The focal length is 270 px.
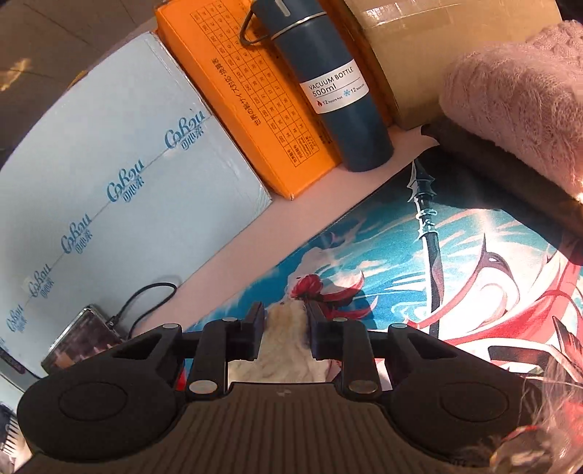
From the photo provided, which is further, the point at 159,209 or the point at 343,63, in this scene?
the point at 159,209

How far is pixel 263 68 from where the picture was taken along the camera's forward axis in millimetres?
254

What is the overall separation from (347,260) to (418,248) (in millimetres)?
56

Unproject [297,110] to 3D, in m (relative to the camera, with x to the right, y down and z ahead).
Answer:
(0.017, -0.152, 0.285)

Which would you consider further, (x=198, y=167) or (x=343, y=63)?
(x=198, y=167)

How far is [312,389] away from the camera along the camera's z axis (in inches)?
2.13

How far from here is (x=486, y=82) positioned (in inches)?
3.98

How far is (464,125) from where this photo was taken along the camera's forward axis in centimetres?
15.5

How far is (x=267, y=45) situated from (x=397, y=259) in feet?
0.85

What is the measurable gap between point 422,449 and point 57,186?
343 millimetres

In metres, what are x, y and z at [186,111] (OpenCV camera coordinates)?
(-0.105, -0.145, 0.261)

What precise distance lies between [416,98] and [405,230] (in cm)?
19.7

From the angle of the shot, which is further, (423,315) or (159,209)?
(159,209)

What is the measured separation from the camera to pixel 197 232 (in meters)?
0.31

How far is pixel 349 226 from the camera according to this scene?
229mm

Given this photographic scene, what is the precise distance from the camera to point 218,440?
3.8 cm

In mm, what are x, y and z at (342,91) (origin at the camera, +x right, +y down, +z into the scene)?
(59, -147, 231)

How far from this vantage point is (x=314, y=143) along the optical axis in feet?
1.01

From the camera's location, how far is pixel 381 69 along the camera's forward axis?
251 mm

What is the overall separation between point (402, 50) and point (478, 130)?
0.552ft

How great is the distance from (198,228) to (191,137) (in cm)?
10.6

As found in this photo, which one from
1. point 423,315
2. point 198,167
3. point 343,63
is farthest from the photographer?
point 198,167

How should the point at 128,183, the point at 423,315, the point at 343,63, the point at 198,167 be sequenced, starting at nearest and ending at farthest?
the point at 423,315, the point at 343,63, the point at 128,183, the point at 198,167
